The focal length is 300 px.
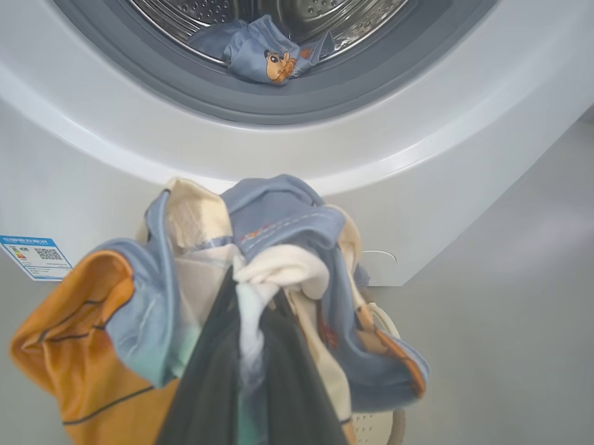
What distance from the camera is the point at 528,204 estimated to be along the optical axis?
75.3 cm

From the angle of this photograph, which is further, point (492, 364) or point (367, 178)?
point (492, 364)

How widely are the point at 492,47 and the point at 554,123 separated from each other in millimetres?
102

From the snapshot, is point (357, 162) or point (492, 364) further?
point (492, 364)

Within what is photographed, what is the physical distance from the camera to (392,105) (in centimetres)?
26.9

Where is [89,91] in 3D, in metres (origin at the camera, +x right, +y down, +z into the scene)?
(-0.160, -0.102, 0.214)

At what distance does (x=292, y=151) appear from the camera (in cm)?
29.1

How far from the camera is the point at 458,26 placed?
0.225 m

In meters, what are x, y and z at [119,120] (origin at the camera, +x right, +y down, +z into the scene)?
(-0.149, -0.085, 0.237)

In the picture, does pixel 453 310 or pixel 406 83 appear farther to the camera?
pixel 453 310

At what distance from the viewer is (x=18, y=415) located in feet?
1.055

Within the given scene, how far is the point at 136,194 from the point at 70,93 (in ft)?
0.332

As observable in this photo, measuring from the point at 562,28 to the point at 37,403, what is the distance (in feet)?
2.078

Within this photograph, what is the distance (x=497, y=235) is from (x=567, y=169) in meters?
0.415

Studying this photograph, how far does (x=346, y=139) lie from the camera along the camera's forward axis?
28.9 cm

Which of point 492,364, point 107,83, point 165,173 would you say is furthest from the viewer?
point 492,364

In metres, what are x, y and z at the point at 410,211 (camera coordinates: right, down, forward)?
(0.127, -0.013, 0.364)

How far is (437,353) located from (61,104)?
55.4 centimetres

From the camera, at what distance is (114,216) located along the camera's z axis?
11.79 inches

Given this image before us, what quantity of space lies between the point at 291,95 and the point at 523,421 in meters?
0.532

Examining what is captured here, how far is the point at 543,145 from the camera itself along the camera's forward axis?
1.013 feet

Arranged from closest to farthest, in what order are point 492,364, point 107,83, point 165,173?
point 107,83 → point 165,173 → point 492,364

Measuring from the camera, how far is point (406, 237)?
0.410 metres
